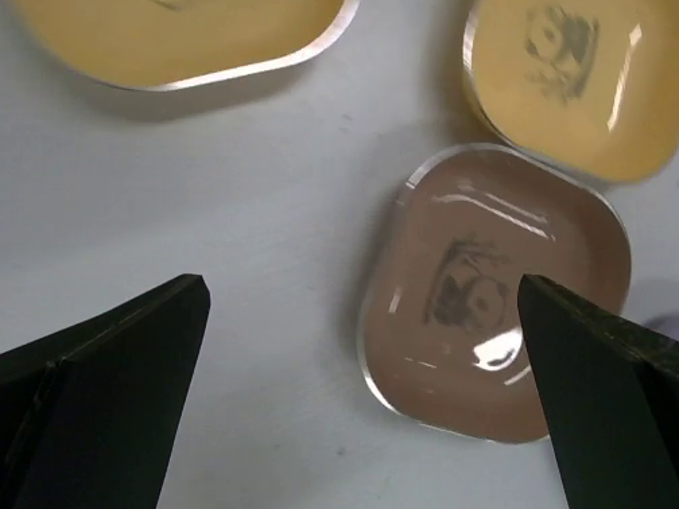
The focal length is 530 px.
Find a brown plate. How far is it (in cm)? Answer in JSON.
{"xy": [489, 217], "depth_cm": 29.0}
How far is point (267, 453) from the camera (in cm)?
26.8
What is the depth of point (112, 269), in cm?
24.0
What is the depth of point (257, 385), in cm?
26.4
